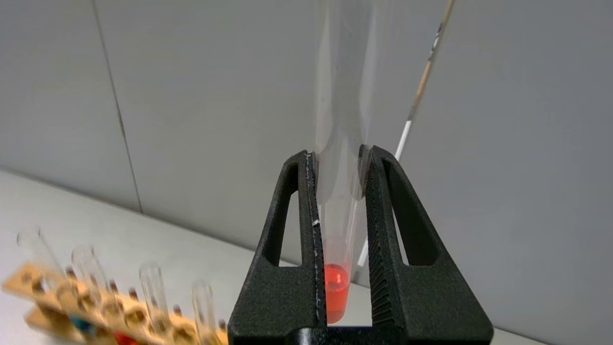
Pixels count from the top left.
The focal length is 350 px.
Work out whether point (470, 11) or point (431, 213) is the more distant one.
point (431, 213)
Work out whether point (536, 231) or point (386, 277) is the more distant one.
point (536, 231)
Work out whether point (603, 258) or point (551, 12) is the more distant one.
point (603, 258)
